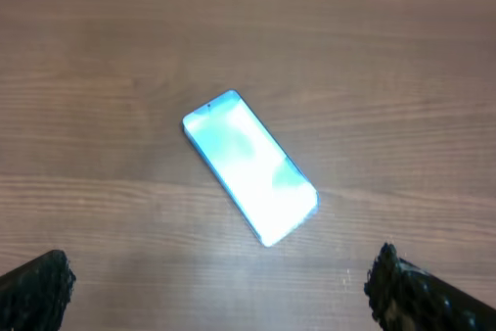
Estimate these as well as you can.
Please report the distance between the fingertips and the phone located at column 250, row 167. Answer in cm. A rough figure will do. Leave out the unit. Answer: 24
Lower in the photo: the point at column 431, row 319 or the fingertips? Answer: the point at column 431, row 319
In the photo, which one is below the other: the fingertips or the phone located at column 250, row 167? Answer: the fingertips
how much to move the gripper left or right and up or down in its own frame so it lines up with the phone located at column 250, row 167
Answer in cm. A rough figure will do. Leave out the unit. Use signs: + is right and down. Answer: 3, 9
